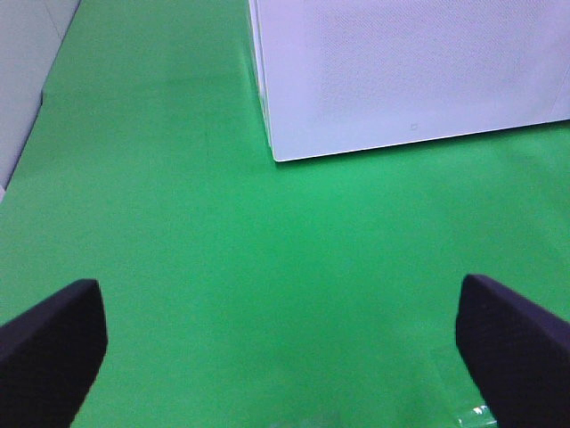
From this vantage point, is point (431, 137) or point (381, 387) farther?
point (431, 137)

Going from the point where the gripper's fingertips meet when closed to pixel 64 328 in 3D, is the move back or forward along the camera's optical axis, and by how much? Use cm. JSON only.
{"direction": "back", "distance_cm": 2.2}

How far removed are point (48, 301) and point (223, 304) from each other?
1.092 feet

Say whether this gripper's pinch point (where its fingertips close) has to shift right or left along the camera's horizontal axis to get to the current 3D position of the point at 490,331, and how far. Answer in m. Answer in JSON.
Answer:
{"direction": "right", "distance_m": 0.049}

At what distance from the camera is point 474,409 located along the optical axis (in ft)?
1.131

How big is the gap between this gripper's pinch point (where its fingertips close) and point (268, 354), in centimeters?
28.7

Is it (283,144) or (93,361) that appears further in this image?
(283,144)

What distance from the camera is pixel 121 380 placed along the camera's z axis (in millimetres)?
381

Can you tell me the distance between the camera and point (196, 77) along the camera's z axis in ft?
2.367

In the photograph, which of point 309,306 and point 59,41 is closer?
point 309,306

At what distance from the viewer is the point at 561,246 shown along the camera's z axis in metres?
0.444

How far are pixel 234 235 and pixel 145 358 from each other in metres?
0.152

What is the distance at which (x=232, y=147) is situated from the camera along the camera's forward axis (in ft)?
1.935

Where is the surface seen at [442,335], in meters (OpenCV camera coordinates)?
(0.139, 0.123, 0.388)

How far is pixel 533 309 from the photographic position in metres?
0.099

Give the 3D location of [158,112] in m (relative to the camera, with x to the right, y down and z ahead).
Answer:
(-0.186, -0.122, 0.659)

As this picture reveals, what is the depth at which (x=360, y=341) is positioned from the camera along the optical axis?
1.280ft

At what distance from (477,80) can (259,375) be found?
0.392 metres

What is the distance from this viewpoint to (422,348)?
0.382 m

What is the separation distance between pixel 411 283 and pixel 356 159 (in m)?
0.187

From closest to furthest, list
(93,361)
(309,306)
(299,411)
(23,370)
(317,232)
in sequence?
(23,370), (93,361), (299,411), (309,306), (317,232)

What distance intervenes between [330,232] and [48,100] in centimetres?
51.7

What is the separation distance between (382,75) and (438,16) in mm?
76

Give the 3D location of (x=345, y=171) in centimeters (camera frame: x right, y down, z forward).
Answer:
(7.6, -2.8, 54.1)

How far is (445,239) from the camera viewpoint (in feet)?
1.510

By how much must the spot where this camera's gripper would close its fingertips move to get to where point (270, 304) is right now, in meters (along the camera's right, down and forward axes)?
(-0.012, 0.073, 0.300)

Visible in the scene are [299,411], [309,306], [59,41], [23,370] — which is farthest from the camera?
[59,41]
